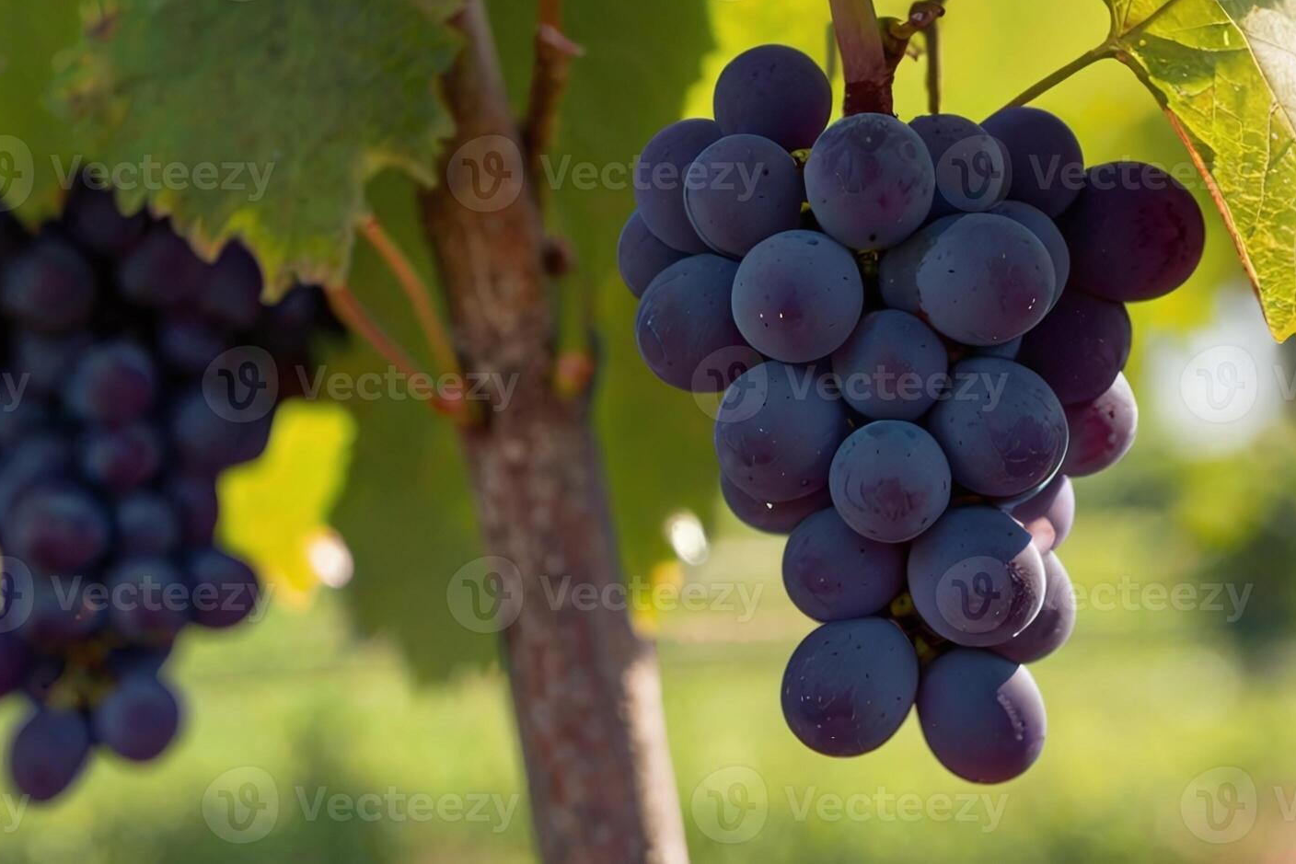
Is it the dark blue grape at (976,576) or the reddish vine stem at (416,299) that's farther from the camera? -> the reddish vine stem
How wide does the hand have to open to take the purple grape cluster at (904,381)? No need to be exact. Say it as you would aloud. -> three inches
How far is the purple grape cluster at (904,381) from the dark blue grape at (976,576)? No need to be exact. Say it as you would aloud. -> one inch
